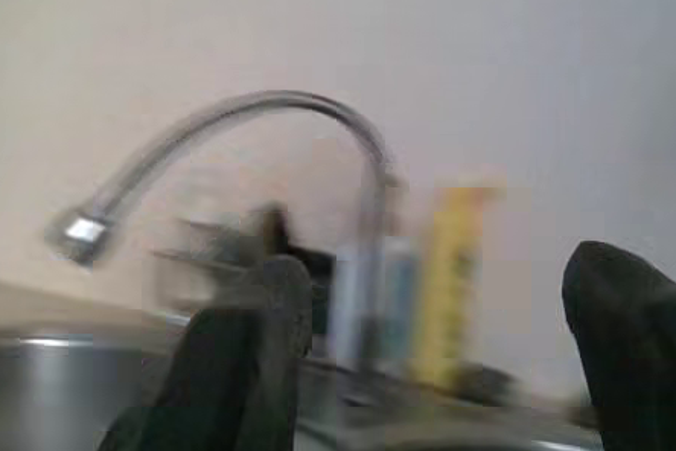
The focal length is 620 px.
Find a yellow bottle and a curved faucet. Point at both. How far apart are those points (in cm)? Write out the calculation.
Yellow bottle: pixel (443, 297), depth ≈ 55.8 cm
Curved faucet: pixel (82, 232), depth ≈ 44.9 cm
Offset in the image plane ≈ 28.0 cm
Depth offset = 55.8 - 44.9 = 10.9 cm
Distance = √(offset in the image plane² + depth offset²) = √(28.0² + 10.9²) = 30.0 cm
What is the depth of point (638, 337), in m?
0.07
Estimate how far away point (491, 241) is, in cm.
57.8
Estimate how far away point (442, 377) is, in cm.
55.4
